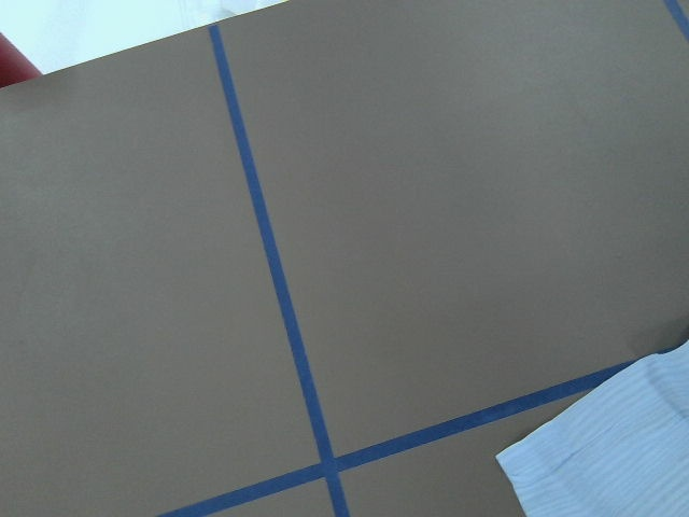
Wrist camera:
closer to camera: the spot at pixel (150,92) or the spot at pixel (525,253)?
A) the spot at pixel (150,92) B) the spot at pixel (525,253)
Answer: B
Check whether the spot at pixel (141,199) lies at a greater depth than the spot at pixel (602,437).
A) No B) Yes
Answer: B
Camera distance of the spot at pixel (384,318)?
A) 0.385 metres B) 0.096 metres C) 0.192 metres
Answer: A
